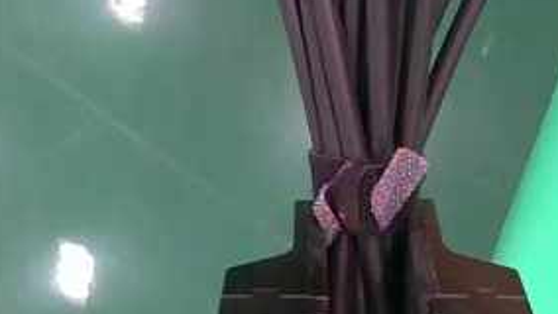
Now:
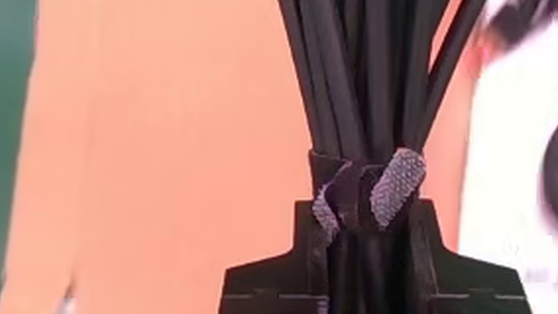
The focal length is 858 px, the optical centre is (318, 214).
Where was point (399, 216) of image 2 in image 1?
on the gripper
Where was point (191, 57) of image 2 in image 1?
out of view
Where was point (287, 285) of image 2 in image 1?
on the gripper
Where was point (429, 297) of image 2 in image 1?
on the gripper
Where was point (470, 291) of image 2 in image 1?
on the gripper
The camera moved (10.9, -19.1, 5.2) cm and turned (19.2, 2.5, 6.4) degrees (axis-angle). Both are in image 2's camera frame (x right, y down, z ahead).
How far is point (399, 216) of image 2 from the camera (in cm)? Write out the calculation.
Match in image 1: it moves with the camera, so can't triangulate
Depth: about 15.2 cm
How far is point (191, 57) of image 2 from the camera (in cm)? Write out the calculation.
Match in image 1: out of view, so can't triangulate
Depth: about 42.5 cm
